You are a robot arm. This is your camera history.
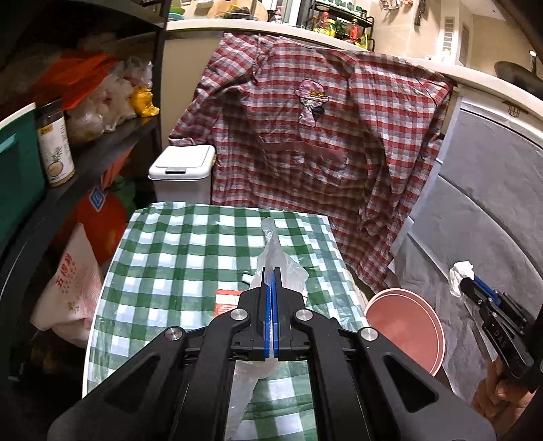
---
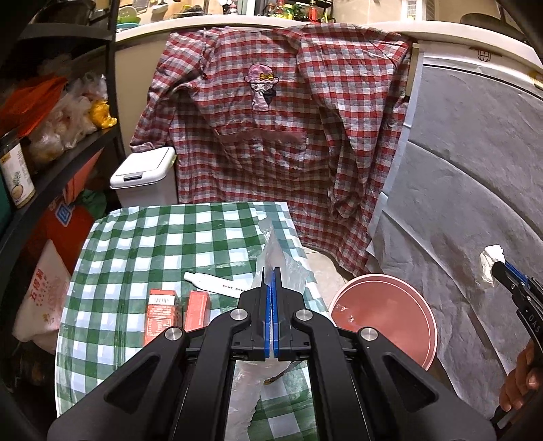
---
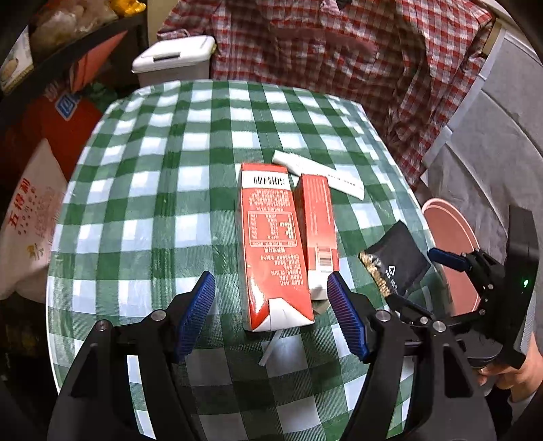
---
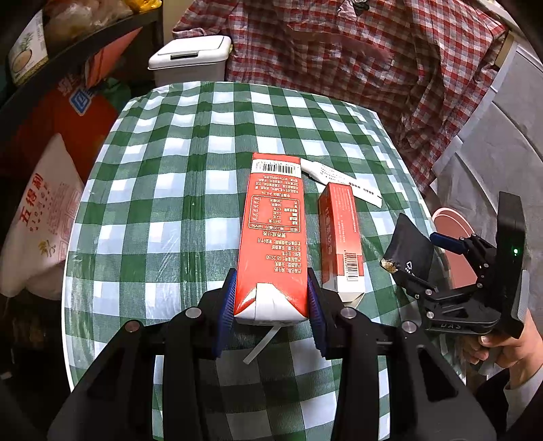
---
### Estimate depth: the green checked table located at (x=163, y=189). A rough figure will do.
About 191 mm

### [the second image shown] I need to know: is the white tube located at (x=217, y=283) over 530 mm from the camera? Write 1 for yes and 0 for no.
0

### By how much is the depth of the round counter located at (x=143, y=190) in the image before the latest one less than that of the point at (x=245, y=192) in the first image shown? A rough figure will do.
671 mm

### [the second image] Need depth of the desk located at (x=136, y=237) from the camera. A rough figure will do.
About 363 mm

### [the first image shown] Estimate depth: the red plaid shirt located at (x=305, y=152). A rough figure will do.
About 669 mm

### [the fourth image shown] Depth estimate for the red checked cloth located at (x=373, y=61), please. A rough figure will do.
About 394 mm

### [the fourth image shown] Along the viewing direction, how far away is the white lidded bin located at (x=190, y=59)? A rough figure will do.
About 330 mm

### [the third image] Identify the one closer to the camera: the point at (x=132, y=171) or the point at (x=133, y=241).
The point at (x=133, y=241)

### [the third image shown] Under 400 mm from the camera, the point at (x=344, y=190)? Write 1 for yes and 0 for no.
1

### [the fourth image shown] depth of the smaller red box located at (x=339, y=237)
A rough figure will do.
About 163 mm

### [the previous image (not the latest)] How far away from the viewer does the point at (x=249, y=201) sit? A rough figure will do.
About 141 mm

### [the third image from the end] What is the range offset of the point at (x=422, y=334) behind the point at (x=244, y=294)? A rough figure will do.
About 208 mm

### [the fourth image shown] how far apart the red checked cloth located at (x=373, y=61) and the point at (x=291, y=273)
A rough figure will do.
About 607 mm

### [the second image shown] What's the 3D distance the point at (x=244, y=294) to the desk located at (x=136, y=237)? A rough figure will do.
About 376 mm

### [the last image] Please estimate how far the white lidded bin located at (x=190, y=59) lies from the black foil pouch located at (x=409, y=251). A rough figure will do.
About 533 mm

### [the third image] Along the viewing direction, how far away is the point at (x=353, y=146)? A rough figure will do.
About 274 mm

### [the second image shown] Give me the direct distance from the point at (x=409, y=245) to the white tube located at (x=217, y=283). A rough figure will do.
About 419 mm

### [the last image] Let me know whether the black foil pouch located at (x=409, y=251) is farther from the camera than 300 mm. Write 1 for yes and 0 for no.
0

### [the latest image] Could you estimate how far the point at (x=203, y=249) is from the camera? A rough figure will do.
About 172 mm

